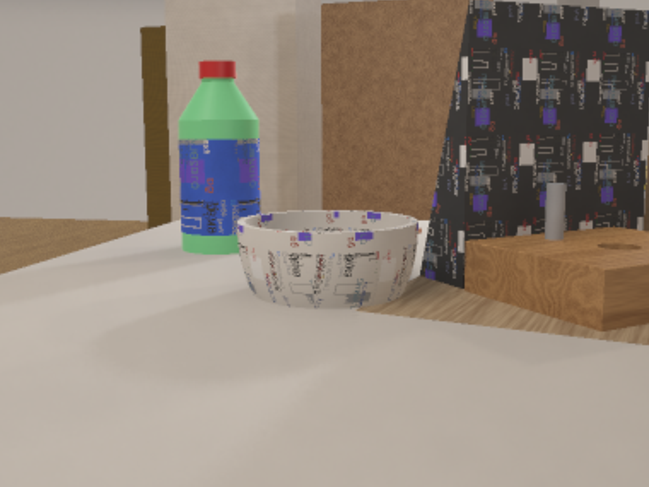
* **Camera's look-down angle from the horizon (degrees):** 9
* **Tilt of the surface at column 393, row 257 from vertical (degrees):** 7
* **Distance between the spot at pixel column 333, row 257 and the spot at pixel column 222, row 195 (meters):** 0.21
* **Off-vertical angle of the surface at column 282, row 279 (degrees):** 14
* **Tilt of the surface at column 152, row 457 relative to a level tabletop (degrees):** 0
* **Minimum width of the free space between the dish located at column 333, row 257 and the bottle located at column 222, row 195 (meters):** 0.10
